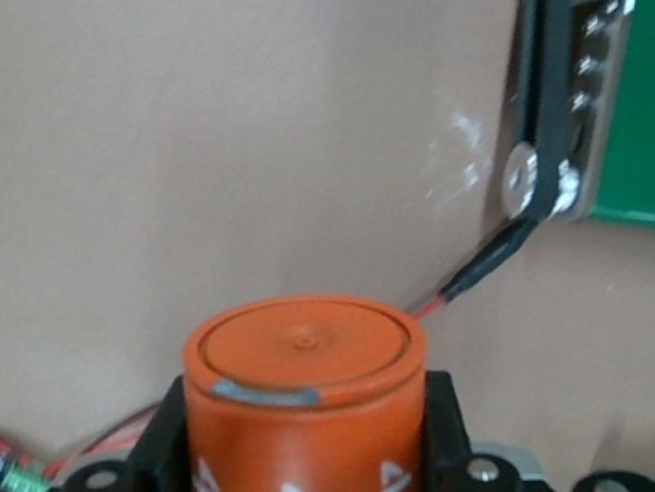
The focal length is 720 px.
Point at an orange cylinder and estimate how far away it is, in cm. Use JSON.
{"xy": [305, 387], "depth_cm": 11.7}
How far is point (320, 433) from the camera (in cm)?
11.4
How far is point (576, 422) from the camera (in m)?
0.350
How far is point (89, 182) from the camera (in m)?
0.311
